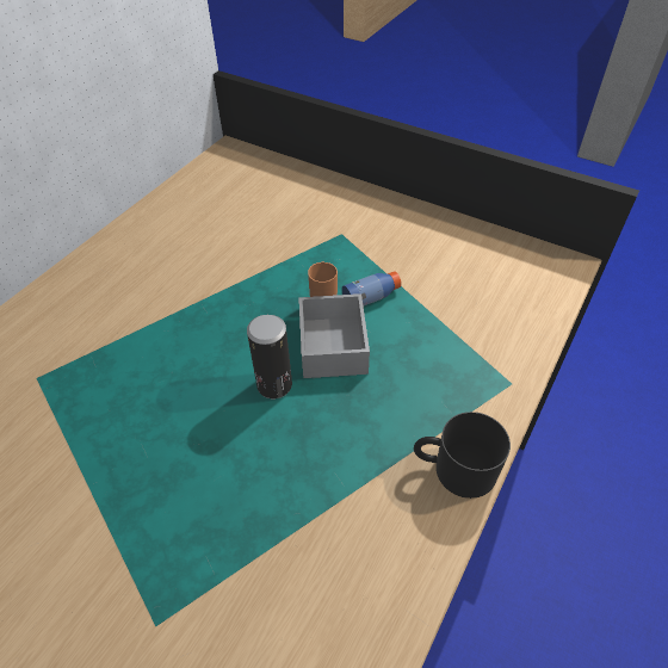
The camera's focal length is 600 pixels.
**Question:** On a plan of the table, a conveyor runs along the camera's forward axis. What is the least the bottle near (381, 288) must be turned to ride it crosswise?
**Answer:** Approx. 27°.

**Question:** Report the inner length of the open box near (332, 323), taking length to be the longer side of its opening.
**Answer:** Approx. 10.9cm.

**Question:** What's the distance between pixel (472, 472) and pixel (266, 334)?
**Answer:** Approx. 31.6cm.

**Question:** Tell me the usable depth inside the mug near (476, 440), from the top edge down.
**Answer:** Approx. 7.3cm.

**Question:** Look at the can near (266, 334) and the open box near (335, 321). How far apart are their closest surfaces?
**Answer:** Approx. 1.9cm.

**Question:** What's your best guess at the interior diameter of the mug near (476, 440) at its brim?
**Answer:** Approx. 8.2cm.

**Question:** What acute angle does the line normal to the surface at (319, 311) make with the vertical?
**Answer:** Approx. 90°.

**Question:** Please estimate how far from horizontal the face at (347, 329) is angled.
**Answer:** Approx. 0°.

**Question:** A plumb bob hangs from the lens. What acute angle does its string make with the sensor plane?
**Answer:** Approx. 49°.

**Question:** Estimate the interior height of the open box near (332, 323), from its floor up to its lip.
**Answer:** Approx. 4.9cm.

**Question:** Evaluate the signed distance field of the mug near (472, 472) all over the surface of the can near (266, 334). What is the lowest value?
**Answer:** Approx. 20.8cm.

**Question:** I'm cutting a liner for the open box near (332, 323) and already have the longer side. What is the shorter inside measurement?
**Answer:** Approx. 8.9cm.

